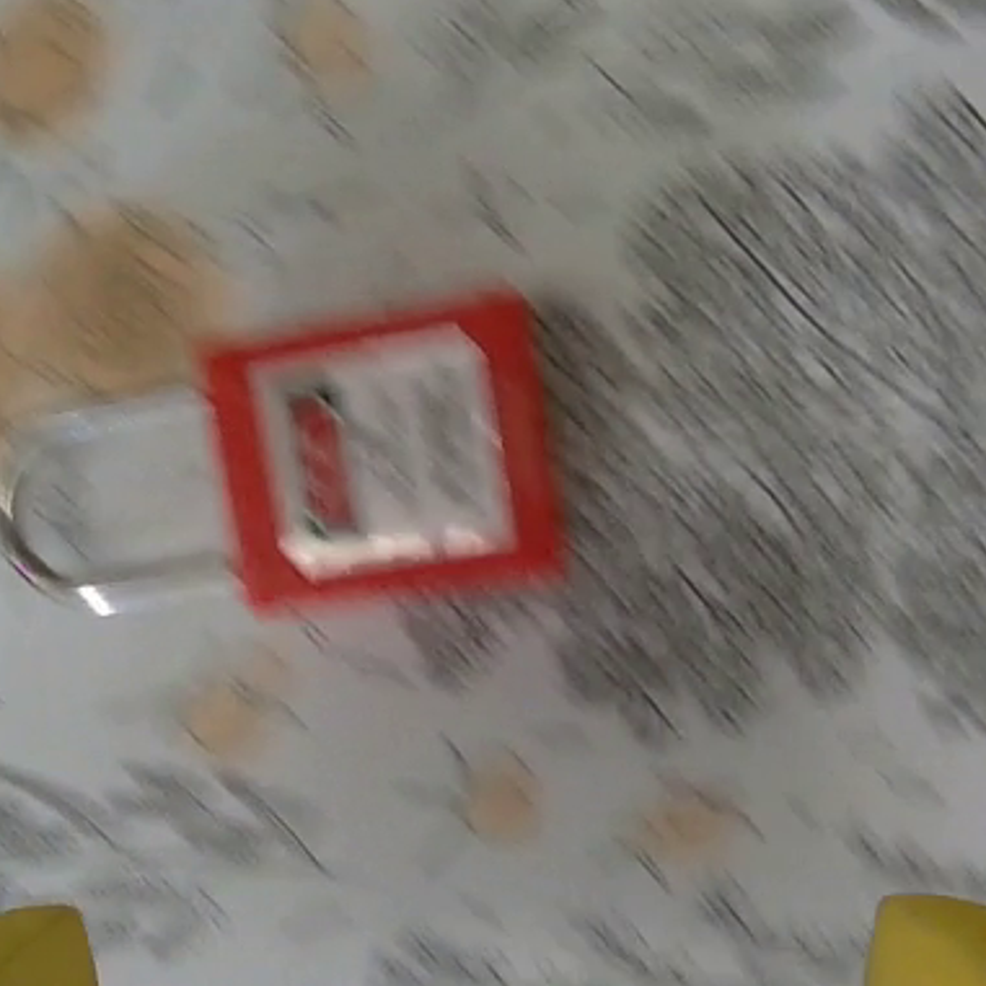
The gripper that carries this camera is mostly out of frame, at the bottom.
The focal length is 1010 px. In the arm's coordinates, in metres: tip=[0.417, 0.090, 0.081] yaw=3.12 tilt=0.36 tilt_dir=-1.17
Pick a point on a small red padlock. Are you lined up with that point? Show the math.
Small red padlock: at (379, 451)
Where the gripper would land: (539, 742)
Error right in the image ≈ -0.020 m
Error up in the image ≈ 0.047 m
Image right, in the arm's axes = (cos(yaw), sin(yaw)) = (cos(3.12), sin(3.12)) = (-1.000, 0.022)
Image up, in the arm's axes = (-sin(yaw), cos(yaw)) = (-0.022, -1.000)
Move = error right * image right + error up * image up = -0.020 * (-1.000, 0.022) + 0.047 * (-0.022, -1.000) = (0.019, -0.047) m
Goal = tip + move = (0.417, 0.090) + (0.019, -0.047) = (0.436, 0.043) m
Distance to move = sqrt(0.019^2 + (-0.047)^2) = 0.051 m
Lined up (within 0.02 m)? 0.051 >= 0.02, so no
